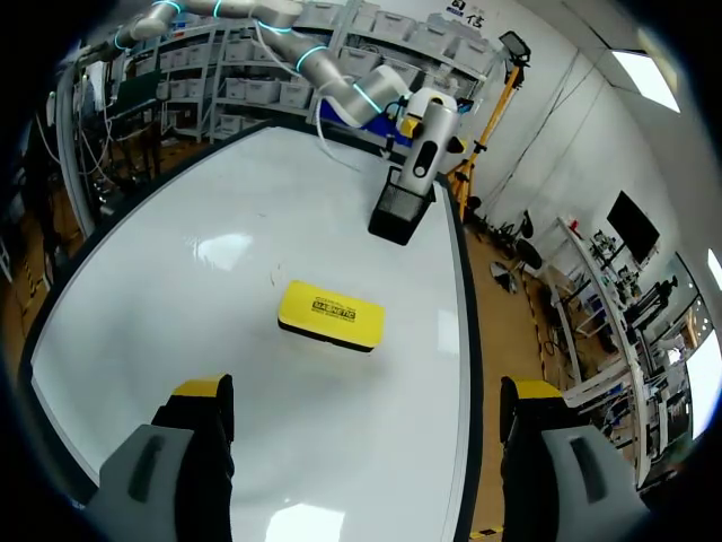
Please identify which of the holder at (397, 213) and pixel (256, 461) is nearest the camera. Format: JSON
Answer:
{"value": "pixel (256, 461)"}
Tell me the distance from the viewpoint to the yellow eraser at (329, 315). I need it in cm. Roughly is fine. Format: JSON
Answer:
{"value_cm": 24}
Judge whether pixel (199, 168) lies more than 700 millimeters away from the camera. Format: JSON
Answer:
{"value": false}
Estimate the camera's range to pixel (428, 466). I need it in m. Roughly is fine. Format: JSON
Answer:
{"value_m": 0.18}
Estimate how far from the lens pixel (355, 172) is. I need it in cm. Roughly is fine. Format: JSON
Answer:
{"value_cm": 53}
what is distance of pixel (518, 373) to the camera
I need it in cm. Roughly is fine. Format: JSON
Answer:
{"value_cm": 129}
